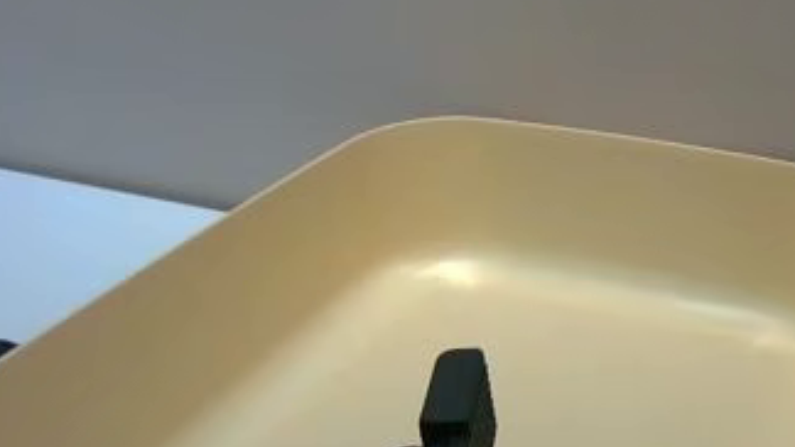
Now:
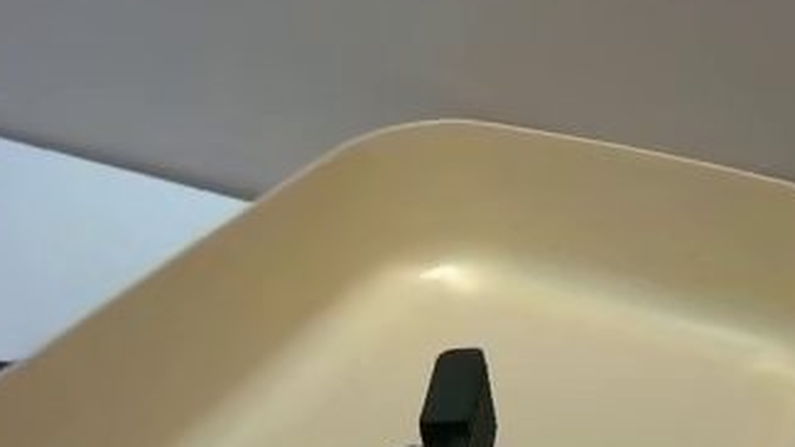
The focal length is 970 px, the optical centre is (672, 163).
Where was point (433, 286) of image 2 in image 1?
[435, 281]
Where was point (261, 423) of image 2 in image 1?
[277, 407]
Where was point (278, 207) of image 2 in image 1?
[295, 192]
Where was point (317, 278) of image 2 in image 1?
[328, 268]
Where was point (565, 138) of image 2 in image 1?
[571, 130]
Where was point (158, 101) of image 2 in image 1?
[141, 116]
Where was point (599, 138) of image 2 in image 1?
[604, 130]
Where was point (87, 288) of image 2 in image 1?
[71, 297]
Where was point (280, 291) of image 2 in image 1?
[295, 276]
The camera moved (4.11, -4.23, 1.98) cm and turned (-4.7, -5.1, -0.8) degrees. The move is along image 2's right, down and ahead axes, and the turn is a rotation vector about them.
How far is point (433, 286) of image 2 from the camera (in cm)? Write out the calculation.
In image 1: (435, 281)
Lens distortion: small
Corrected for the turn = (435, 281) rotated by (4.7, 5.1, 0.8) degrees = (525, 197)
Disparity in x = 525 - 433 = 92 px
Pixels from centre = 525 - 672 = -147 px
Depth = (focal length * move right - pixels from centre * move ahead) / disparity = (970 * 4.11 - (-147) * 1.98) / 92 = (3986.7 - (-291.06)) / 92 = 4277.76 / 92 = 46.5 cm
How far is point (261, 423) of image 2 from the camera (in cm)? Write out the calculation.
In image 1: (277, 407)
Lens distortion: small
Corrected for the turn = (277, 407) rotated by (4.7, 5.1, 0.8) degrees = (377, 313)
Disparity in x = 377 - 261 = 116 px
Pixels from centre = 377 - 672 = -295 px
Depth = (focal length * move right - pixels from centre * move ahead) / disparity = (970 * 4.11 - (-295) * 1.98) / 116 = (3986.7 - (-584.1)) / 116 = 4570.8 / 116 = 39.4 cm
